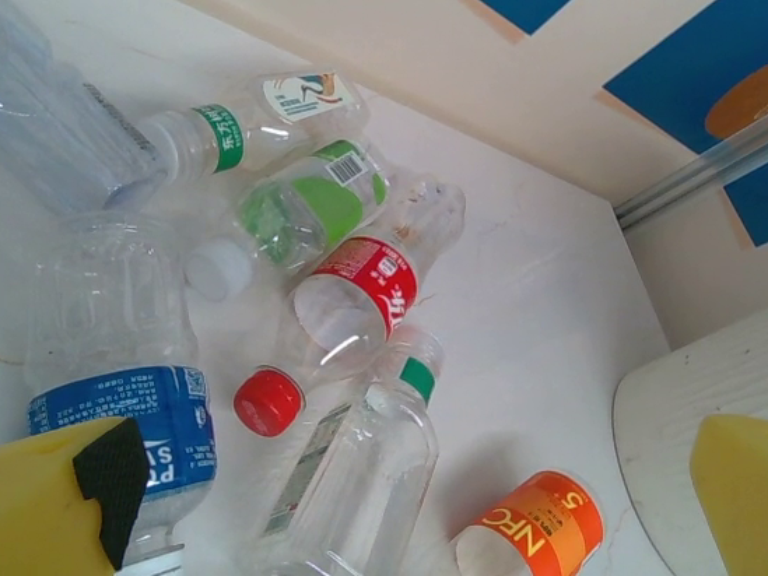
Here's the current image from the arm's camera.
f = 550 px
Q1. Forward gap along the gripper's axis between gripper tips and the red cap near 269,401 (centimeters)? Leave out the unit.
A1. 12.9

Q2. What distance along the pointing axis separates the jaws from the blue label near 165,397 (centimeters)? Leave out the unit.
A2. 9.4

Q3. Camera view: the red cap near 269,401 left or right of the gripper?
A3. left

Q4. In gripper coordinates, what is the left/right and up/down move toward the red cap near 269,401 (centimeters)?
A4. 6.8 to the left, 10.8 down

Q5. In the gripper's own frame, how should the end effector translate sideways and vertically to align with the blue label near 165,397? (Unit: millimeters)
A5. 96 to the left, 74 down

